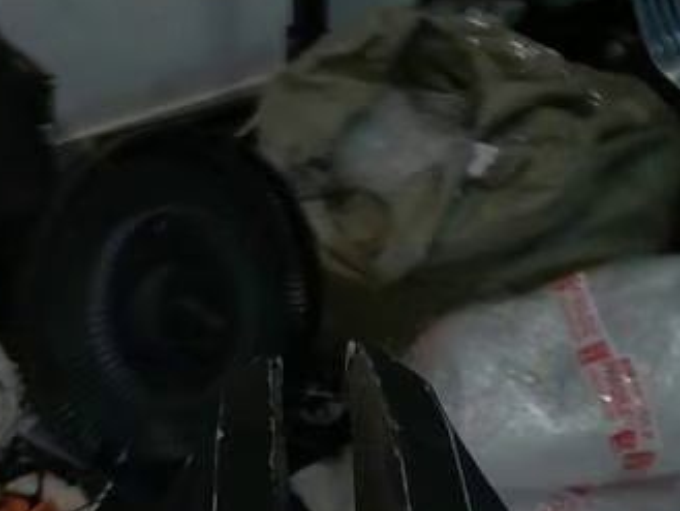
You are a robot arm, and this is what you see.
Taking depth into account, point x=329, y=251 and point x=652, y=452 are 42 centimetres apart.
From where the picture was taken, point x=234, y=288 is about 83 centimetres away.
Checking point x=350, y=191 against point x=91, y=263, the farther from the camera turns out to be point x=350, y=191.
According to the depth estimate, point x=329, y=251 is 98 centimetres from the camera.
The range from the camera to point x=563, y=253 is 110 centimetres.
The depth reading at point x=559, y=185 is 103 centimetres.
